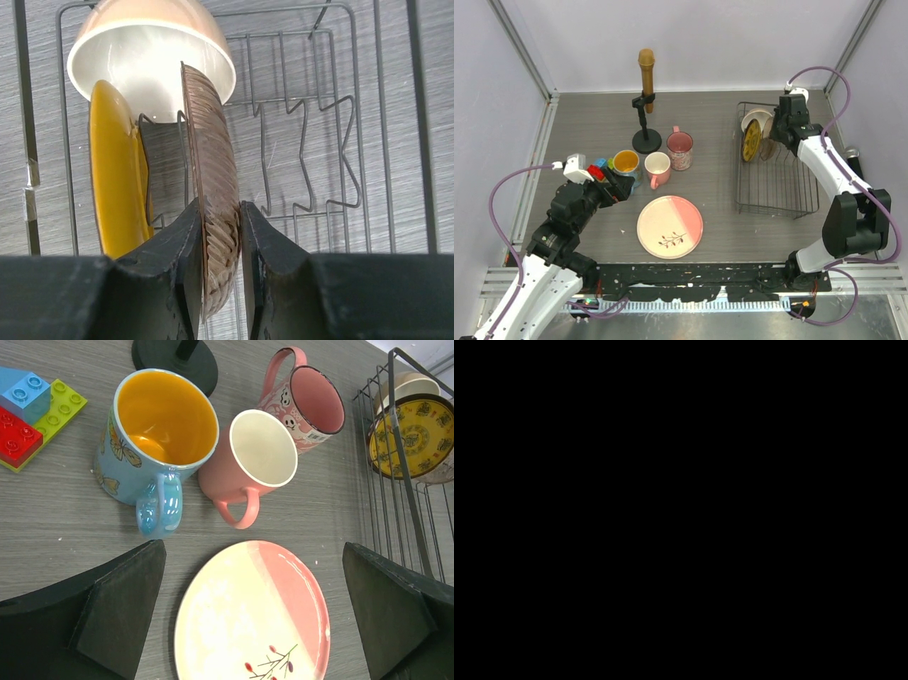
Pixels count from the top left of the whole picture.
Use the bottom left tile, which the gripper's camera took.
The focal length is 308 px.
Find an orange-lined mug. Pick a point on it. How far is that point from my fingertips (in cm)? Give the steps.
Where the fingertips would meet: pixel (251, 548), depth ≈ 14.9 cm
Orange-lined mug: pixel (166, 414), depth ≈ 29.3 cm
Ahead = object depth - fingertip depth = 29.3 - 14.9 = 14.4 cm
Right of the fingertips ≈ -8.5 cm
Down from the fingertips ≈ -11.1 cm
Distance = √(ahead² + right² + down²) = √(14.4² + (-8.5)² + (-11.1)²) = 20.1 cm
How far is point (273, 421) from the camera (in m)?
0.320
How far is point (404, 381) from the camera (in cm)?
51.3
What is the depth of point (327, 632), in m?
0.400
